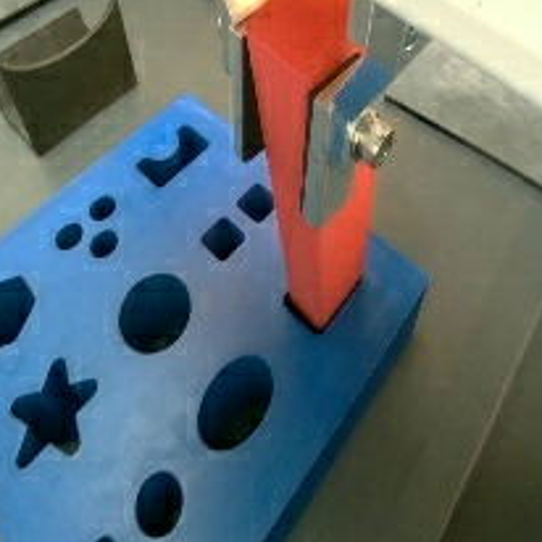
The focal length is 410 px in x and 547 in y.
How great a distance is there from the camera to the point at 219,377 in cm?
22.3

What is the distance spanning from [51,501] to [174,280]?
109 mm

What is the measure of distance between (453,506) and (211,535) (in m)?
0.14

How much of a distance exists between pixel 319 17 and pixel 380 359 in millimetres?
142

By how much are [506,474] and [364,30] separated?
0.18 m

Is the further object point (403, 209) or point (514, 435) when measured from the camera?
point (403, 209)

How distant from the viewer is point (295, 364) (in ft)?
0.73

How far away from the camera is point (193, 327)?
23.5 cm

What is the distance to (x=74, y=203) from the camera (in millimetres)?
286

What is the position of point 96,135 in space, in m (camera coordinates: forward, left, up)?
(0.407, 0.176, 0.102)

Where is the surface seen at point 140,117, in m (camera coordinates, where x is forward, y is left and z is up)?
(0.417, 0.134, 0.119)

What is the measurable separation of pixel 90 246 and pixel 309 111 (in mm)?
196

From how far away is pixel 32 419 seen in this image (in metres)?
0.23

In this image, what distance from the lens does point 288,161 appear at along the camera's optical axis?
0.15 m

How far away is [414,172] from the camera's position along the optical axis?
0.36 metres

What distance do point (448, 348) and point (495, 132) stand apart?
0.17 m

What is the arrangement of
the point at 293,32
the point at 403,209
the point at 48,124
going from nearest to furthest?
1. the point at 293,32
2. the point at 403,209
3. the point at 48,124

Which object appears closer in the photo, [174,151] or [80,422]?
[80,422]

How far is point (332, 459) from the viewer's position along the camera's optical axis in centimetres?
23.6

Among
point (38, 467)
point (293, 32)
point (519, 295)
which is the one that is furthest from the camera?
point (519, 295)

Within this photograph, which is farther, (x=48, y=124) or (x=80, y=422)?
(x=48, y=124)

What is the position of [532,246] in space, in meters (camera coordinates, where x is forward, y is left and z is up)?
(0.316, -0.201, 0.014)

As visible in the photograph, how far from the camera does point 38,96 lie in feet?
1.22
